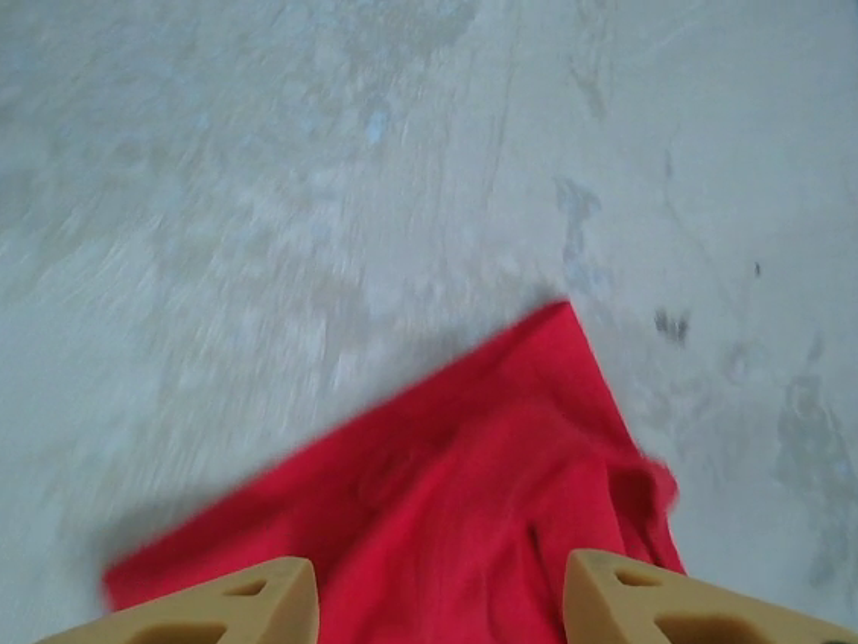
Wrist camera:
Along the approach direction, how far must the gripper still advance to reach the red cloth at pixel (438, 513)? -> Roughly 9.0 centimetres
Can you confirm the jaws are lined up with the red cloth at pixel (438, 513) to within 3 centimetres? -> No
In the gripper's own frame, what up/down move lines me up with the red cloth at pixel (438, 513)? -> Down: 6.4 centimetres
